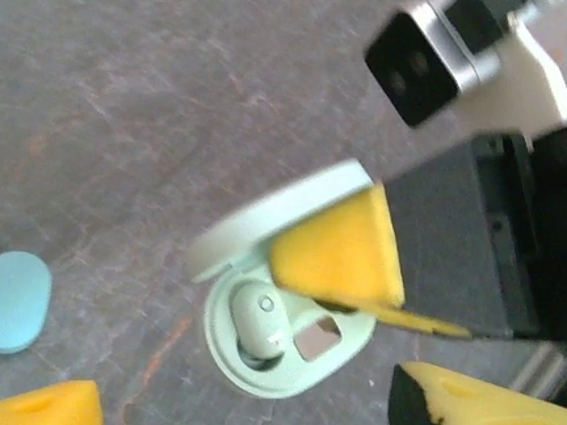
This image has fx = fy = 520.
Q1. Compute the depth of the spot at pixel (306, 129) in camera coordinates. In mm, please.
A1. 496 mm

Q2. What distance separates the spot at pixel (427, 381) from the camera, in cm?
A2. 8 cm

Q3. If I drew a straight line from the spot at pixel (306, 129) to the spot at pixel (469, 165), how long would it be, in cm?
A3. 35 cm

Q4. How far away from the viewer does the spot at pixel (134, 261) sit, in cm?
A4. 36 cm

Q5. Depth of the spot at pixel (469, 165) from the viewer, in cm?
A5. 16 cm

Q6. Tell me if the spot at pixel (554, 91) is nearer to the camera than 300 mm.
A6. yes

